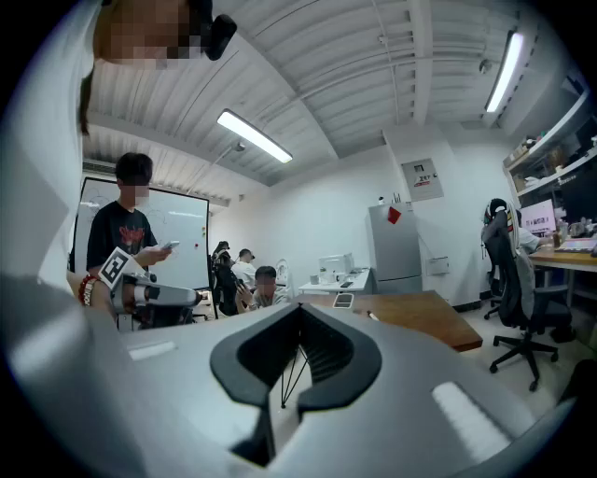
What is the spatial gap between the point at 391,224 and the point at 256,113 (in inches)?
88.32

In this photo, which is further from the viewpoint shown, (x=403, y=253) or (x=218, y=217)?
(x=218, y=217)

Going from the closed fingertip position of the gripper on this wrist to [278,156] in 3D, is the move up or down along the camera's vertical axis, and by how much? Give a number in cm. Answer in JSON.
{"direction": "up", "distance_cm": 127.9}

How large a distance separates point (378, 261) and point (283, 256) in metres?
1.939

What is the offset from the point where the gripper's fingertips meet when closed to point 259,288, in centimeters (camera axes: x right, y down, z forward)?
(-41.7, 48.6, 127.2)

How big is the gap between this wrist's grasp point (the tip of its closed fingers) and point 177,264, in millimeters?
1456

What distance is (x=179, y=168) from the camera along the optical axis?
7.447ft

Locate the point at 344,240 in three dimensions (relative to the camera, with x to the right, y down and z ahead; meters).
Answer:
(0.721, 0.057, 2.258)

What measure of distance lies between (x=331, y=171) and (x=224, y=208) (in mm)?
3893

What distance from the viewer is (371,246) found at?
65.02 inches

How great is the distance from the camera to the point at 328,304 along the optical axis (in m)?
0.851

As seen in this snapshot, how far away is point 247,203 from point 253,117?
8.243 feet

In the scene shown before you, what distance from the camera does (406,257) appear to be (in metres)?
1.336

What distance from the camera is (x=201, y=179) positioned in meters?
2.896

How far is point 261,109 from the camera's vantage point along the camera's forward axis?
147.4 centimetres

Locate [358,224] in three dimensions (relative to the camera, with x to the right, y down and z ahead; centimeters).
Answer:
(92.5, -19.8, 215.5)

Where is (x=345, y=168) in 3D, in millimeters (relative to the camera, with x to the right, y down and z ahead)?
(812, -1241, 2348)

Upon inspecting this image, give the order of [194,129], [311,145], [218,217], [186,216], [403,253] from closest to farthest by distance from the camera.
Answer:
1. [186,216]
2. [403,253]
3. [194,129]
4. [311,145]
5. [218,217]

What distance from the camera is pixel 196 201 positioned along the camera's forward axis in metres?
1.226

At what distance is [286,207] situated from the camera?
2.998 meters

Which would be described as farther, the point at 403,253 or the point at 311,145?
the point at 311,145

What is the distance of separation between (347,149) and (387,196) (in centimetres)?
119.5

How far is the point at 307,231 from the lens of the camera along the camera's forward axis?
2.671 m

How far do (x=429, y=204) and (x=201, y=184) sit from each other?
468.0 cm

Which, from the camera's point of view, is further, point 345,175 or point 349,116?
point 345,175

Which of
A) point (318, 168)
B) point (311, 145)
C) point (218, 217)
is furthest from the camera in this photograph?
point (218, 217)

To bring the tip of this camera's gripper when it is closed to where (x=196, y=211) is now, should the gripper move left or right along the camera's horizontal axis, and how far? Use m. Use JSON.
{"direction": "left", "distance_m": 1.047}
